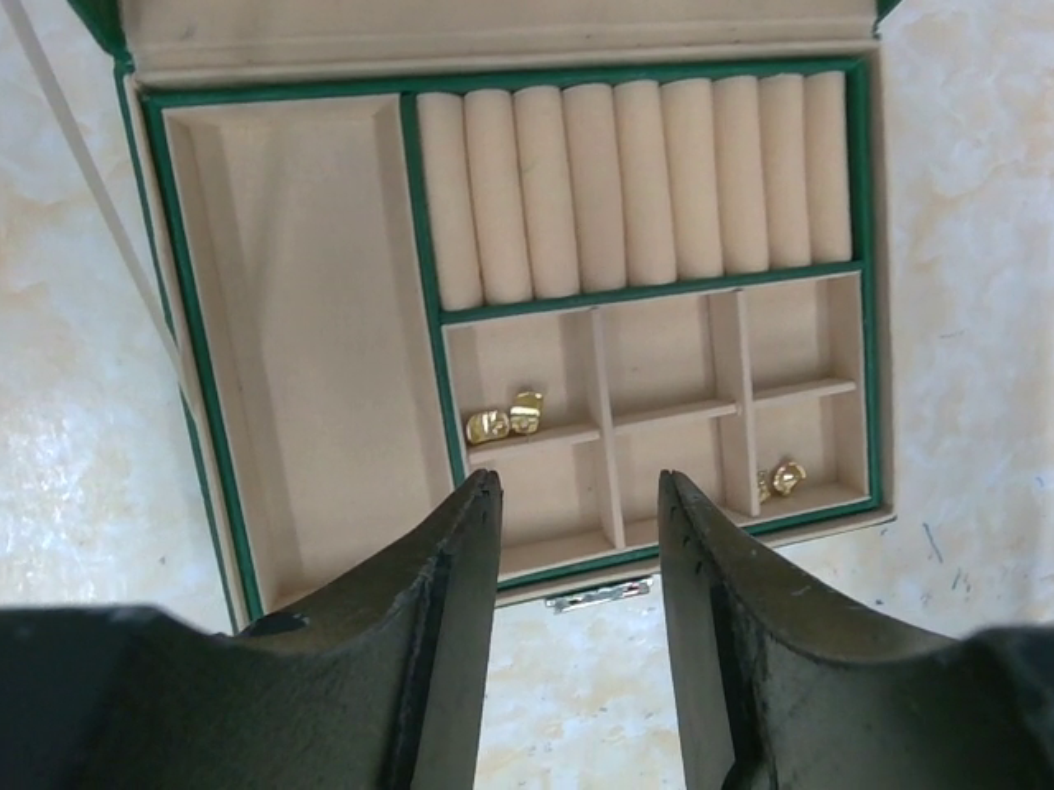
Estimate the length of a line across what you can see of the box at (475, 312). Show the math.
True size ≈ 22.1 cm
Endpoints: (167, 312), (885, 312)
Apparent size = 885 − 167 = 718 px
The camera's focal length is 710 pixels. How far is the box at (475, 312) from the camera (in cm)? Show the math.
Distance from the camera = focal length × true size / apparent size = 710 × 22.1 / 718 = 21.9 cm
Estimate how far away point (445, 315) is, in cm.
21.4
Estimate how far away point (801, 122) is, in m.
0.225
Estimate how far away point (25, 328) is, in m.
0.236
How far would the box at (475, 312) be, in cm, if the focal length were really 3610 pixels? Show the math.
Distance from the camera = focal length × true size / apparent size = 3610 × 22.1 / 718 = 111.1 cm
